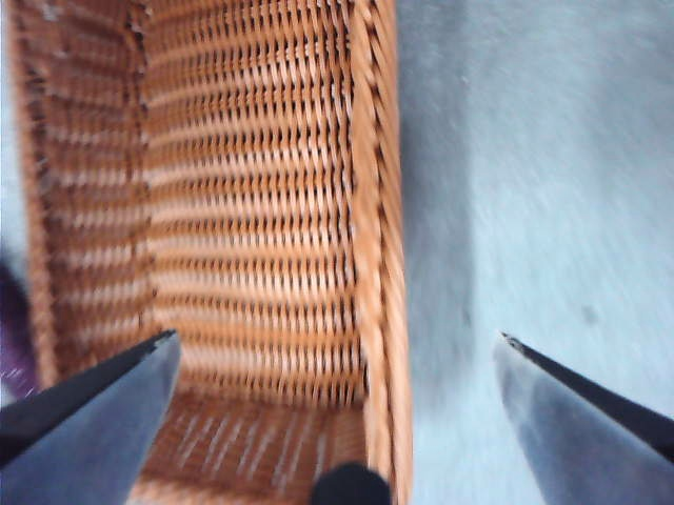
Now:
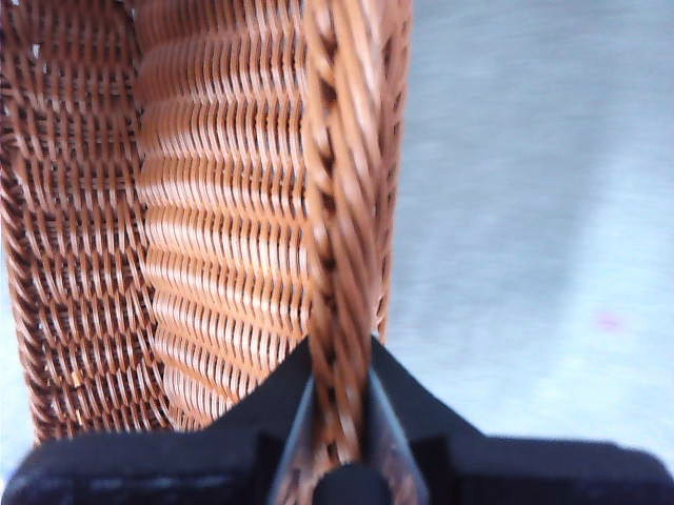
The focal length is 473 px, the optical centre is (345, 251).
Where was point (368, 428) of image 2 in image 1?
on the gripper
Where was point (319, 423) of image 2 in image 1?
on the gripper
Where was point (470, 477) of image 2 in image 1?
on the gripper
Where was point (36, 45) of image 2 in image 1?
out of view
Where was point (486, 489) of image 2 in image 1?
on the gripper
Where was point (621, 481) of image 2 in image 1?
on the gripper
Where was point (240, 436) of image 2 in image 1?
on the gripper
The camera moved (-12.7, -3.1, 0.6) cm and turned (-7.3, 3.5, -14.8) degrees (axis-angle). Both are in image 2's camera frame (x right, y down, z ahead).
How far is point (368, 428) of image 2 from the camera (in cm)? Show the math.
Match in image 1: it moves with the camera, so can't triangulate
Depth by eye ≈ 9.2 cm
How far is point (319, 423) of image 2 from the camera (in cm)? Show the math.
Match in image 1: it moves with the camera, so can't triangulate
Depth by eye ≈ 9.1 cm
